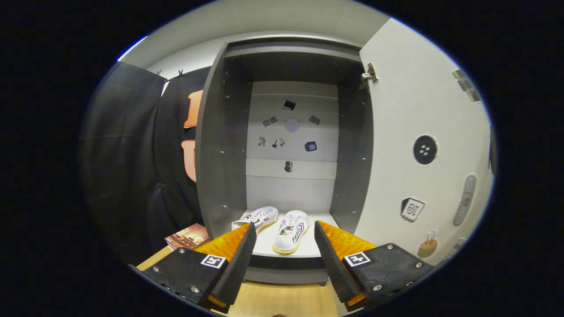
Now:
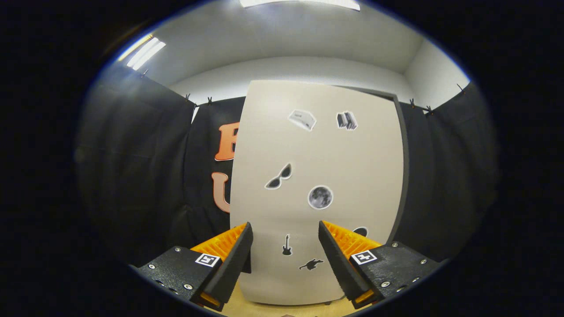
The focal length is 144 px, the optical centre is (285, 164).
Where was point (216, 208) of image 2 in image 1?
[187, 179]
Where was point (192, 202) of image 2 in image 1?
[165, 178]
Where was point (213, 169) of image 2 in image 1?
[183, 138]
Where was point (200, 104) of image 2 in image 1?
[171, 78]
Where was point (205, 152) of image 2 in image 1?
[174, 122]
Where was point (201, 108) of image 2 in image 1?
[171, 82]
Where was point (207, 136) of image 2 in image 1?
[176, 106]
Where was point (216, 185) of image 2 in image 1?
[186, 154]
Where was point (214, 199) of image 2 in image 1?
[185, 170]
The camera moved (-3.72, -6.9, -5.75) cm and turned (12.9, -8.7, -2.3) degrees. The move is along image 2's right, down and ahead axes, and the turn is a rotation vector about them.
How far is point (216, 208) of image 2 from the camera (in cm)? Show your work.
Same point in image 1: (187, 179)
Lens distortion: too large to triangulate
Estimated depth ≈ 87.8 cm
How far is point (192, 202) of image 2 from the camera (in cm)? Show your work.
Same point in image 1: (165, 178)
Lens distortion: too large to triangulate
Estimated depth ≈ 89.0 cm
